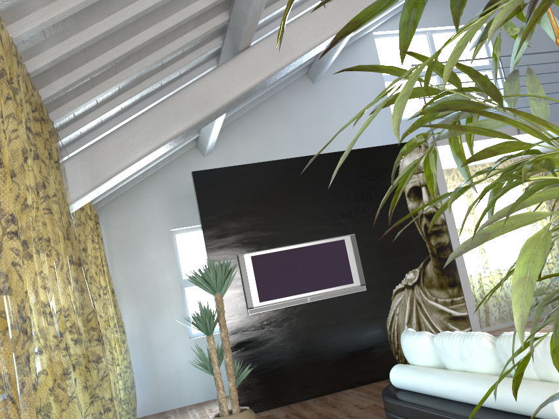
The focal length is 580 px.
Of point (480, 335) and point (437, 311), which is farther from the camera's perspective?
point (437, 311)

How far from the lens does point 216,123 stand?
6.67 meters

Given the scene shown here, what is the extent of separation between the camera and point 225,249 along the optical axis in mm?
6170

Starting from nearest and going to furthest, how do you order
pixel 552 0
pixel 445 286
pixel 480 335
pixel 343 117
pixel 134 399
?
pixel 552 0
pixel 480 335
pixel 445 286
pixel 343 117
pixel 134 399

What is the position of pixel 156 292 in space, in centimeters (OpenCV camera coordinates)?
(-160, 107, 756)

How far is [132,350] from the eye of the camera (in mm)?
7370

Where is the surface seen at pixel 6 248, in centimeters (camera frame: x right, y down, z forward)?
(-484, 69, 1042)

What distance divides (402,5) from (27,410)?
28.1 feet

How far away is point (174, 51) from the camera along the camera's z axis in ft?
14.9

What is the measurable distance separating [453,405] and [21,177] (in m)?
10.6

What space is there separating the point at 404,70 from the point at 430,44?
9022 millimetres

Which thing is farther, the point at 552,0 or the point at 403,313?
the point at 403,313

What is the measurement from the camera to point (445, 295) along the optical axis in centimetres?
661

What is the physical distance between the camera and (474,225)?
13.5 m

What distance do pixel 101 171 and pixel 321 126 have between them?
459cm

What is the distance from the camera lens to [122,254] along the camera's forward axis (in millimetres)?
7561

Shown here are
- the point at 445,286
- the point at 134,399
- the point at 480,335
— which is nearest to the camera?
the point at 480,335

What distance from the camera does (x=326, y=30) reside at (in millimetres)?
5111

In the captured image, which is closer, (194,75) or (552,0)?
(552,0)

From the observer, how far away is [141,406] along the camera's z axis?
7266mm

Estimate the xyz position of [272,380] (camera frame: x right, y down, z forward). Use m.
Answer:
(-0.07, 1.78, 6.01)

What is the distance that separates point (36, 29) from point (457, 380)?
2689 millimetres

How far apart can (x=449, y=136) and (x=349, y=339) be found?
5.54 meters
